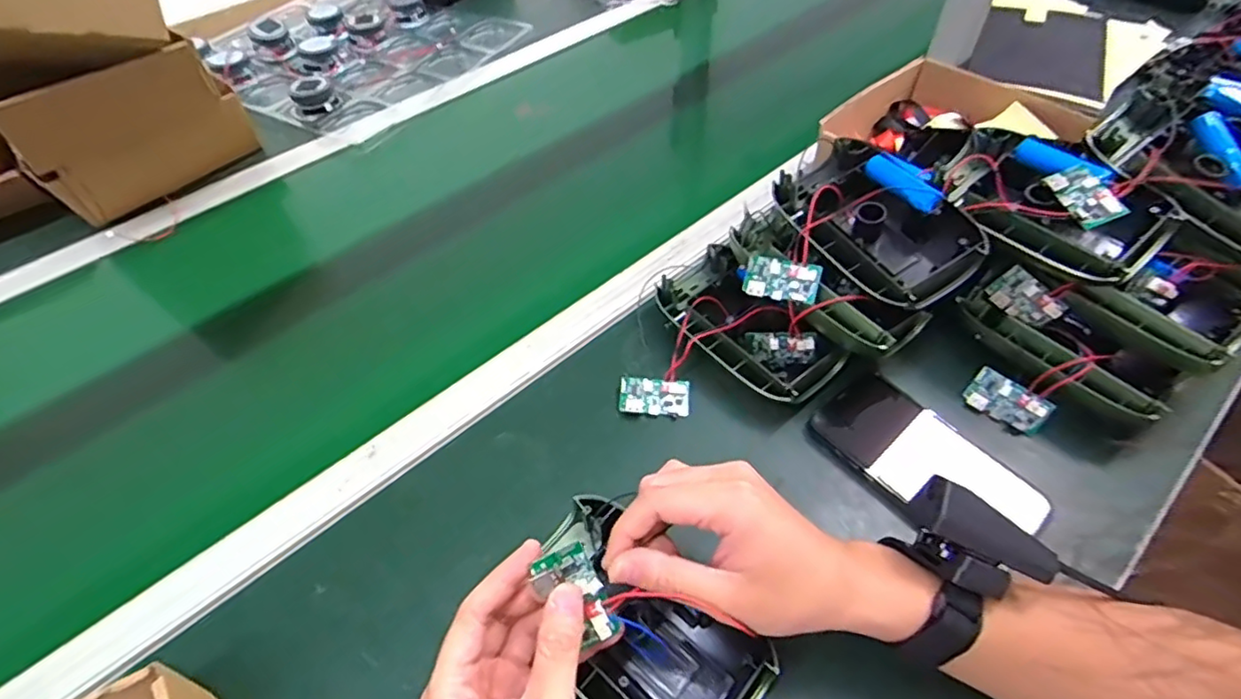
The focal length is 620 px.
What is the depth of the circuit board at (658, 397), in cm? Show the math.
Edges: (618, 394), (689, 400)
Physical size ≈ 5.8 cm
Apparent size = √((689 - 618)² + (400 - 394)²) = 71 px
Distance = focal length · physical size / apparent size = 620 · 5.8 / 71 = 50.6 cm
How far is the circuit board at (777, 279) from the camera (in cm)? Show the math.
Edges: (744, 273), (818, 287)
Physical size ≈ 5.8 cm
Apparent size = √((818 - 744)² + (287 - 273)²) = 75 px
Distance = focal length · physical size / apparent size = 620 · 5.8 / 75 = 47.9 cm
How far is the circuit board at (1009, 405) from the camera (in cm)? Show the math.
Edges: (970, 381), (1044, 423)
Physical size ≈ 6.6 cm
Apparent size = √((1044 - 970)² + (423 - 381)²) = 85 px
Distance = focal length · physical size / apparent size = 620 · 6.6 / 85 = 48.1 cm
